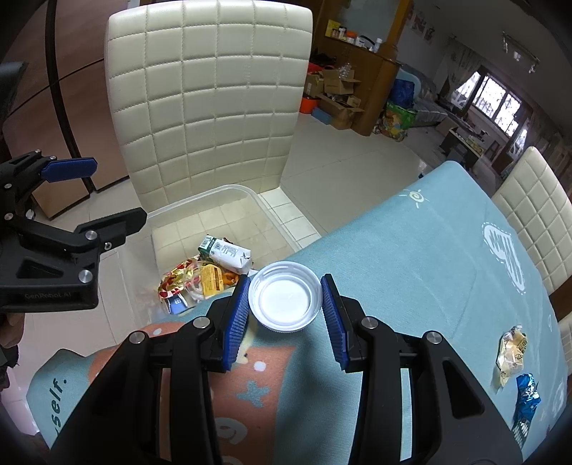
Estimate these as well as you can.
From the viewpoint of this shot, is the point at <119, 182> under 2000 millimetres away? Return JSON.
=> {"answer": true}
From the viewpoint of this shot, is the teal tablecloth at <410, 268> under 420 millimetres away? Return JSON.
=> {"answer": true}
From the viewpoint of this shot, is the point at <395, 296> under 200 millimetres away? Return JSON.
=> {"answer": true}
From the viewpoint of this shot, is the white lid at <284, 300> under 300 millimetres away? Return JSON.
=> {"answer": true}
